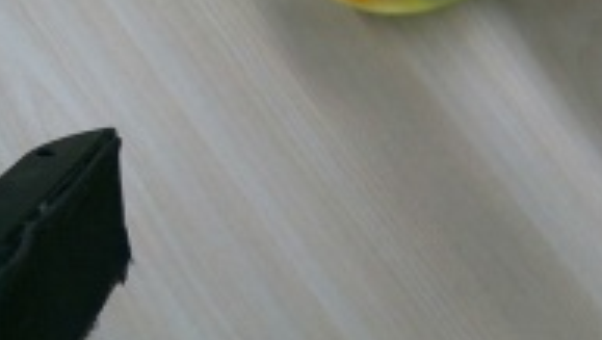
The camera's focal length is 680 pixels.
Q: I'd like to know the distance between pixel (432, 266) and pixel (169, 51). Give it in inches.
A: About 5.1 inches apart.
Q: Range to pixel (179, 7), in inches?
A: 10.5 inches or so.
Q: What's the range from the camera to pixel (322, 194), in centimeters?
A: It's about 25.7 centimeters away.
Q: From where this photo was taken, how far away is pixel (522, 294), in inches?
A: Roughly 9.7 inches from the viewpoint.
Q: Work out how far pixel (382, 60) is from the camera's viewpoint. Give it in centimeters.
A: Approximately 25.7 centimeters.
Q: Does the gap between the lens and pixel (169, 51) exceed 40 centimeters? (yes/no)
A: no
